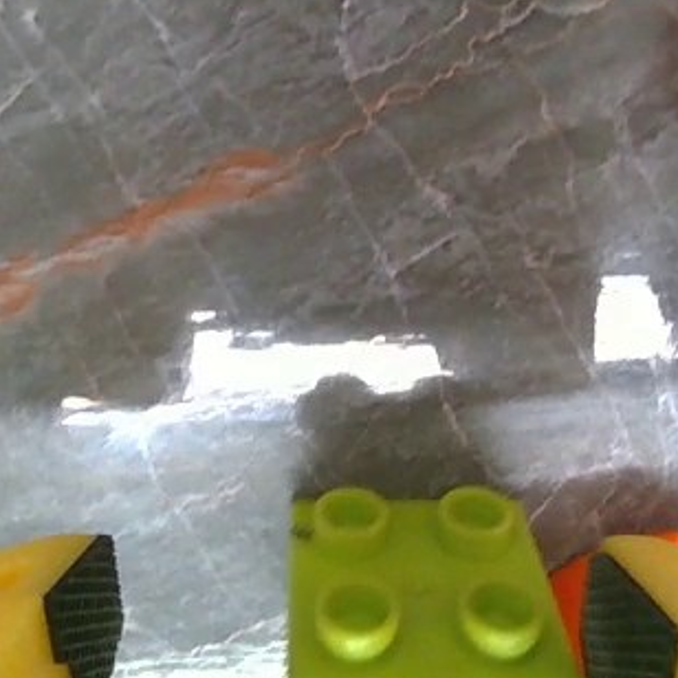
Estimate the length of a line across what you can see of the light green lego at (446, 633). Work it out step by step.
Actual size ≈ 3.1 cm
Endpoints: (289, 633), (564, 633)
Size in pixels = 564 - 289 = 275 px
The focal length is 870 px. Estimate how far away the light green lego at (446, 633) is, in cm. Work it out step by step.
Depth = focal length * actual size / size in pixels = 870 * 3.1 / 275 = 9.8 cm
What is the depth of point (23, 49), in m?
0.094
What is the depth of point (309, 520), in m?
0.113
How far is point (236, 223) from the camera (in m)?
0.103
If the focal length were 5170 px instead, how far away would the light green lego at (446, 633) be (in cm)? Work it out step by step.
Depth = focal length * actual size / size in pixels = 5170 * 3.1 / 275 = 58.3 cm
